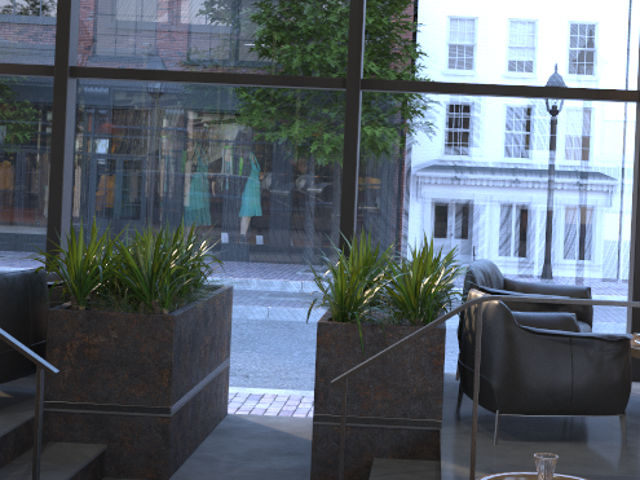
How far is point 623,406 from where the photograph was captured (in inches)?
233

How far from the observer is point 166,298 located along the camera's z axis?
253 inches

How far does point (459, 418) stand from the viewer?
650 centimetres

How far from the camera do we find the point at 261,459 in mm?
6910

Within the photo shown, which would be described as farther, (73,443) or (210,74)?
(210,74)

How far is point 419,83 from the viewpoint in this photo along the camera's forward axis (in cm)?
801

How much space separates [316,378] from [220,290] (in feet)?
5.49

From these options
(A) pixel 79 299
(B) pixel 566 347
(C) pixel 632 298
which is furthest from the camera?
(C) pixel 632 298

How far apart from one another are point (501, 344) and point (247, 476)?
1.67 m

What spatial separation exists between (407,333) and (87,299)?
5.83 ft

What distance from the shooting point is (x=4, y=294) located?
6.25 meters

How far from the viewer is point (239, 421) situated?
7.97 metres

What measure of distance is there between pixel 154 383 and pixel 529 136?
64.0 ft

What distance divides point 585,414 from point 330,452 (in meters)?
1.39

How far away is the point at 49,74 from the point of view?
8262mm

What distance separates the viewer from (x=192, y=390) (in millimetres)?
6912

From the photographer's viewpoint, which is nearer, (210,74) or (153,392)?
(153,392)

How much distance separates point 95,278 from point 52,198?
1910 mm

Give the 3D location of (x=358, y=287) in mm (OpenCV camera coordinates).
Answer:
(220, 267, 6448)

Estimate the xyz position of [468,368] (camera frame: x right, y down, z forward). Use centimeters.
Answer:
(80, 69, 619)

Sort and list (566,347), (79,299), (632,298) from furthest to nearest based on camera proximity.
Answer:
(632,298) > (79,299) > (566,347)

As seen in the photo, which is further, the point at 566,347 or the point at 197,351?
the point at 197,351

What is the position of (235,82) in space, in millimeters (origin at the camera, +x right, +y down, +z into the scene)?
(-592, -1117, 8136)
